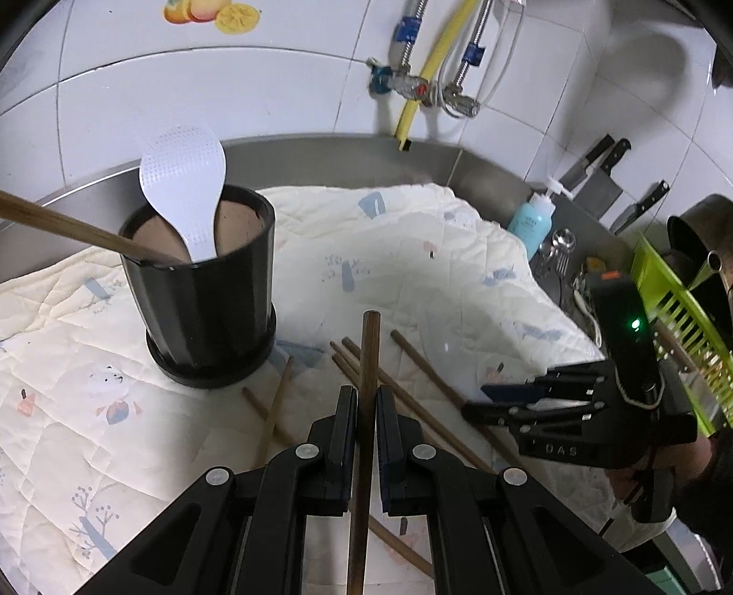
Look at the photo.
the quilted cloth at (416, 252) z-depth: 384 mm
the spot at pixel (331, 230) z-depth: 368 mm
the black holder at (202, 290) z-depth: 139 mm
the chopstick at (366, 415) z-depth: 111 mm
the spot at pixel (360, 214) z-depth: 393 mm
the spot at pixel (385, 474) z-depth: 70 mm
